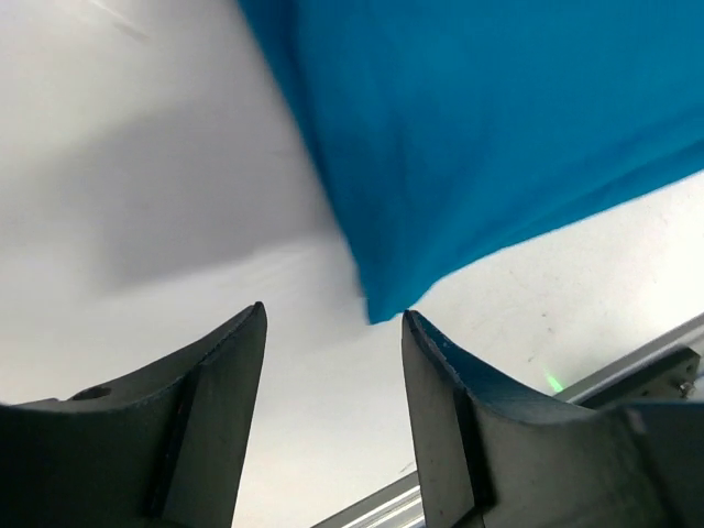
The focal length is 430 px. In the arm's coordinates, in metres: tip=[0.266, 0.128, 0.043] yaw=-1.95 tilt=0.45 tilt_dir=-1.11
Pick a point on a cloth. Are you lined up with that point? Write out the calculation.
Cloth: pixel (470, 127)
Where the gripper would land: (308, 260)
Gap right in the image ~ 0.068 m
Gap up in the image ~ 0.052 m
Image right, in the arm's axes = (cos(yaw), sin(yaw)) = (cos(-1.95), sin(-1.95)) = (-0.370, -0.929)
Image up, in the arm's axes = (-sin(yaw), cos(yaw)) = (0.929, -0.370)
Move = gap right * image right + gap up * image up = 0.068 * (-0.370, -0.929) + 0.052 * (0.929, -0.370) = (0.023, -0.082) m
New position = tip + move = (0.266, 0.128) + (0.023, -0.082) = (0.289, 0.046) m
Length of the move = sqrt(0.023**2 + (-0.082)**2) = 0.085 m
Lined up (within 0.02 m)? 0.085 >= 0.02, so no
